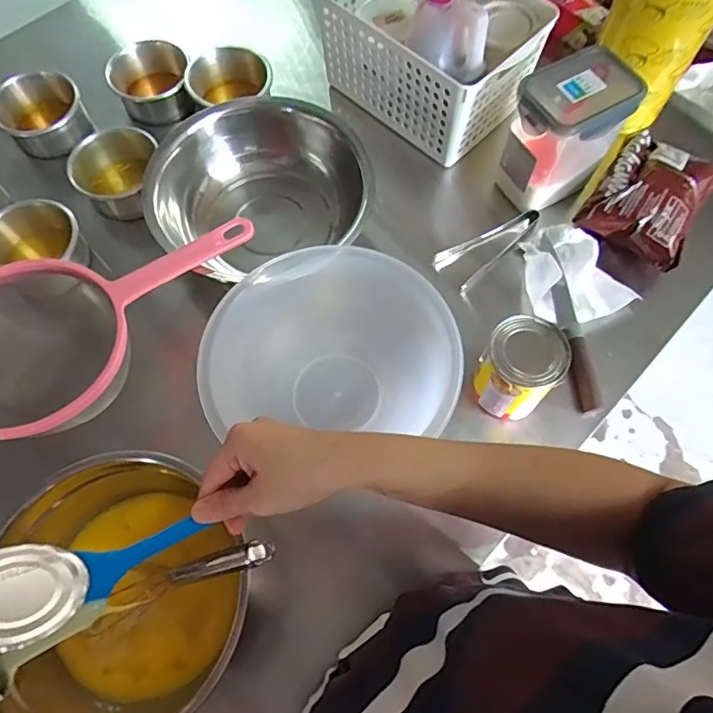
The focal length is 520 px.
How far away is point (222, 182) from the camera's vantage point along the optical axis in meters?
0.633

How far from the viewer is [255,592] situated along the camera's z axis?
594 millimetres

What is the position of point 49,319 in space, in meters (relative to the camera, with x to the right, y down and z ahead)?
(-0.336, -0.040, 0.565)

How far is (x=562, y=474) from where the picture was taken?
1.102 feet

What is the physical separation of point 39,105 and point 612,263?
798mm

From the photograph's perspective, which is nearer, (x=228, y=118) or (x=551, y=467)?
(x=551, y=467)

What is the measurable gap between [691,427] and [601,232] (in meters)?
0.974

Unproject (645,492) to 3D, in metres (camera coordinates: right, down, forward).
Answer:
(0.181, 0.085, 0.323)

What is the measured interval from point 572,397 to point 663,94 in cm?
43.7

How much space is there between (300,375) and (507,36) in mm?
472

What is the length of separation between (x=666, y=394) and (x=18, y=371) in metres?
1.430

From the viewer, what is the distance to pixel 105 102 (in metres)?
0.818

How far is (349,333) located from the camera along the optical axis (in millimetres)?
588

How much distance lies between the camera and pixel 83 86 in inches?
31.78

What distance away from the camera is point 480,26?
0.557 meters

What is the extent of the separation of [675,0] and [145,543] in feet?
2.436

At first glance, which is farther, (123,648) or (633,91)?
(633,91)

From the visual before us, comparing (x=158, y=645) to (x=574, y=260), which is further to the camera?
(x=574, y=260)

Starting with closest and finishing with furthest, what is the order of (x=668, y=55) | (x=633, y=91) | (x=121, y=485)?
(x=121, y=485)
(x=633, y=91)
(x=668, y=55)

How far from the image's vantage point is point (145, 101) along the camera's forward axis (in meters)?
0.723

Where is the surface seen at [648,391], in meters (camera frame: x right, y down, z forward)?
(0.763, 0.091, 1.353)

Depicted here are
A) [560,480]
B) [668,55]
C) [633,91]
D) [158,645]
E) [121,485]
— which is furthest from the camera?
[668,55]

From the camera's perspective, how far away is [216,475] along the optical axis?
0.352 meters
